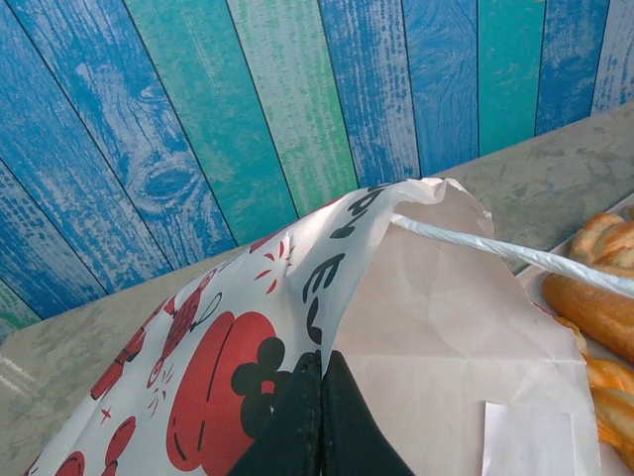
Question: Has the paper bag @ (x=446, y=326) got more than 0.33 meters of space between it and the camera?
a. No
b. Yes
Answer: a

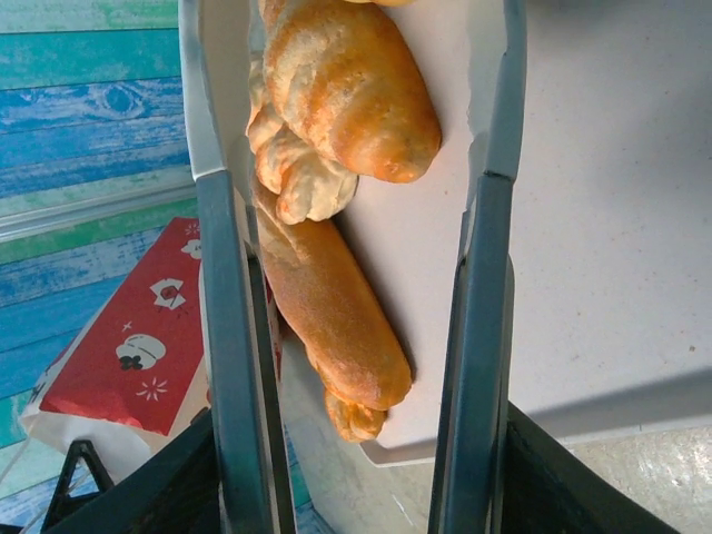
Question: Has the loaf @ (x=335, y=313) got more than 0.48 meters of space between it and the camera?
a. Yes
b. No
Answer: b

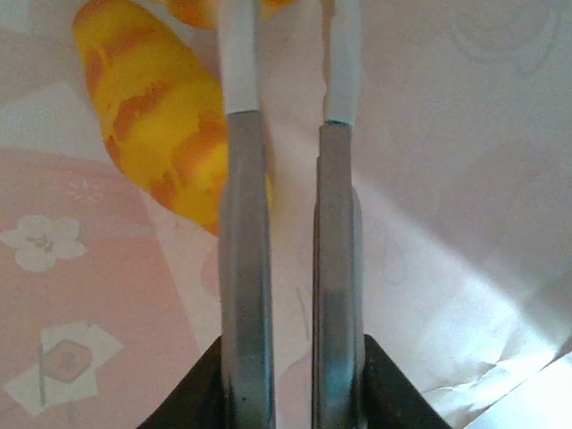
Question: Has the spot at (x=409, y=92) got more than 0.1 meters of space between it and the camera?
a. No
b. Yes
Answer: b

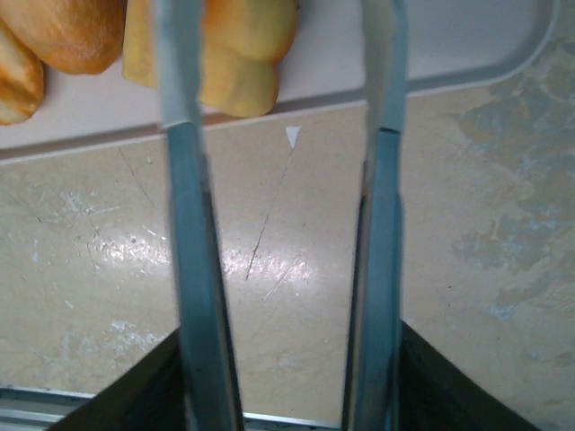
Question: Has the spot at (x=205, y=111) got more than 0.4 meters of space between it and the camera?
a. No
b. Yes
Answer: a

